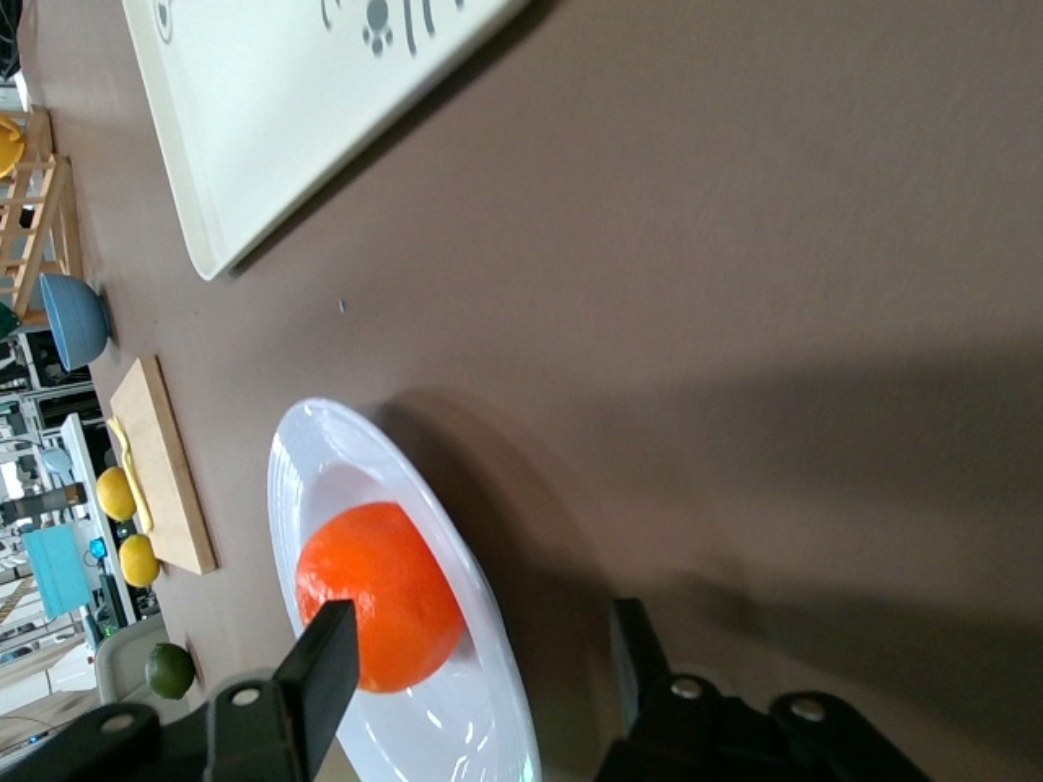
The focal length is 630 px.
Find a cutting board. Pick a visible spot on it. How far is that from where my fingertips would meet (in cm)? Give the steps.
Where the fingertips would meet: at (483, 623), depth ≈ 16.4 cm
Cutting board: at (142, 408), depth ≈ 71.7 cm
Forward = object depth − fingertip depth = 71.7 − 16.4 = 55.3 cm
Right of the fingertips ≈ -42.7 cm
Down from the fingertips ≈ -4.3 cm
Total distance = √(forward² + right² + down²) = √(55.3² + (-42.7)² + (-4.3)²) = 70.0 cm
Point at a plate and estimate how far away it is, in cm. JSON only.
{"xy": [458, 725], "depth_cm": 27.7}
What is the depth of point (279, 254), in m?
0.355
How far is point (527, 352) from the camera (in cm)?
21.2
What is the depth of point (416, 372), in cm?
26.9
